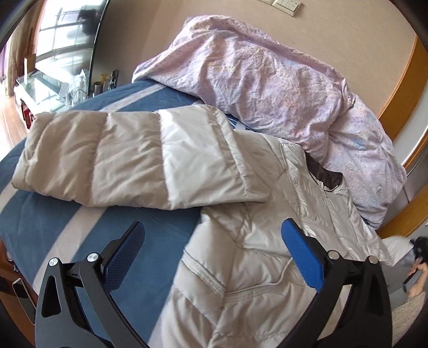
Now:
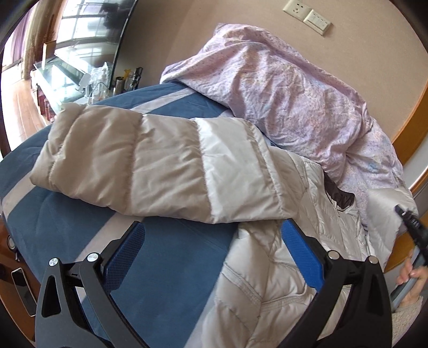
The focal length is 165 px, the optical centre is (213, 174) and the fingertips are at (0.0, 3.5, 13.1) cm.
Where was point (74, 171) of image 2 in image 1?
[44, 171]
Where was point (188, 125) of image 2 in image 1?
[150, 117]
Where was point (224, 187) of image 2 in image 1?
[181, 172]
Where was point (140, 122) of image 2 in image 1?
[105, 120]
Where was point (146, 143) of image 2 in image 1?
[108, 138]
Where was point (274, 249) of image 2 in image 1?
[242, 234]
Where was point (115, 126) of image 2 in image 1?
[80, 127]
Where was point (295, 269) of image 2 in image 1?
[269, 255]
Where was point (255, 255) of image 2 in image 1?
[216, 240]
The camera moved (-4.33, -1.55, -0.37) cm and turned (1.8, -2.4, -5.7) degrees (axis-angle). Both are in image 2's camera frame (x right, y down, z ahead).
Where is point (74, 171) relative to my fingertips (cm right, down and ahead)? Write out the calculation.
Same point in image 1: (44, 171)
Lens distortion: too large to triangulate
Estimated depth ≈ 12.3 cm
Right of the camera ≈ -14.2 cm
Down from the camera ≈ -0.3 cm
Offset = (right, down, depth) − fingertips = (-14.2, -0.3, 12.3) − (0.0, 3.5, 13.1) = (-14.2, -3.8, -0.8) cm
Between the fingers? no
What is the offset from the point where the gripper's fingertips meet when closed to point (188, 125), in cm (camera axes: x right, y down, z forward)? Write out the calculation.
Same point in image 1: (150, 117)
Lens distortion: too large to triangulate
Estimated depth ≈ 25.5 cm
Right of the camera ≈ -4.0 cm
Down from the camera ≈ -7.8 cm
Offset = (right, down, depth) − fingertips = (-4.0, -7.8, 25.5) − (0.0, 3.5, 13.1) = (-4.0, -11.3, 12.4) cm
Between the fingers? no
